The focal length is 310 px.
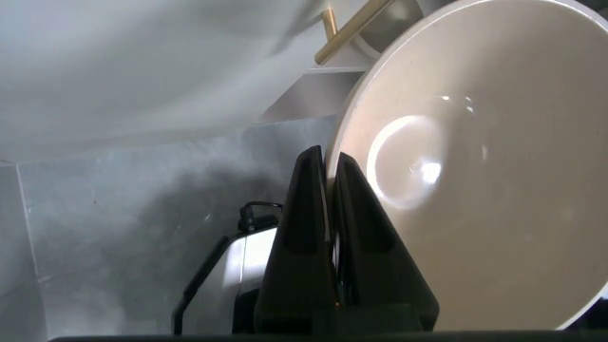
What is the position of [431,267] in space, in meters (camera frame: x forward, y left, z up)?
(0.177, -0.074, -0.054)

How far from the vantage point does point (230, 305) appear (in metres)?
0.53

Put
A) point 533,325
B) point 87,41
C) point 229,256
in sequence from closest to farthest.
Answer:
point 533,325 < point 87,41 < point 229,256

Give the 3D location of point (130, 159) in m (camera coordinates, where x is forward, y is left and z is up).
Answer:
(0.641, 0.363, 0.031)

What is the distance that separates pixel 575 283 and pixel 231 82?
333mm

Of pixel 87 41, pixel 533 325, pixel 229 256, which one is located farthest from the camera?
pixel 229 256

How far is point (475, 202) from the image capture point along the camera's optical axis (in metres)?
0.19

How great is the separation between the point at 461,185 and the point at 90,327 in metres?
0.75

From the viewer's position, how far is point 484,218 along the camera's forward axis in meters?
0.19

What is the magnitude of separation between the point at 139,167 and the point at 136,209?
0.292 feet

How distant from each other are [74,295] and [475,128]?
75.0cm

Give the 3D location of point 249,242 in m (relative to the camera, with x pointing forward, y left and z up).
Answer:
(0.540, 0.096, -0.120)

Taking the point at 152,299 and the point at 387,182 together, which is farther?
the point at 152,299

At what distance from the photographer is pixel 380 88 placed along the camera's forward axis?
14.5 centimetres

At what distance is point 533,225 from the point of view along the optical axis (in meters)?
0.18

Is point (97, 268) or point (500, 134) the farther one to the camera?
point (97, 268)

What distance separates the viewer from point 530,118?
0.557 feet

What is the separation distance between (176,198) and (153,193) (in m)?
0.05

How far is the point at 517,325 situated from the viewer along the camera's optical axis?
15.4cm

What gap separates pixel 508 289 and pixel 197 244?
25.68 inches

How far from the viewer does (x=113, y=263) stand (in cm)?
63.3

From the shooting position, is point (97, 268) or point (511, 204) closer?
point (511, 204)

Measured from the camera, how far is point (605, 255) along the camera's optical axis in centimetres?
15.3
